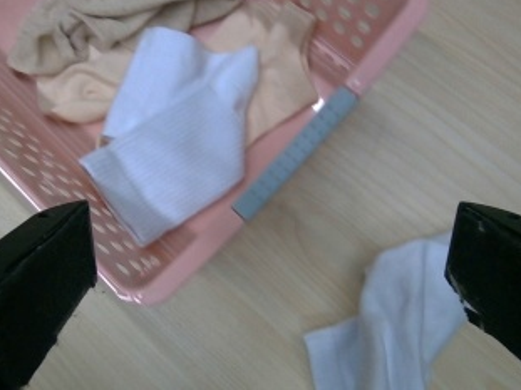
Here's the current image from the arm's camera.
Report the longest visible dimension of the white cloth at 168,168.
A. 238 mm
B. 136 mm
B.

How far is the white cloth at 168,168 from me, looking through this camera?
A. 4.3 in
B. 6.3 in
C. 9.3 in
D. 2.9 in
C.

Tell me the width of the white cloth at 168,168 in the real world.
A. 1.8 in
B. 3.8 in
B.

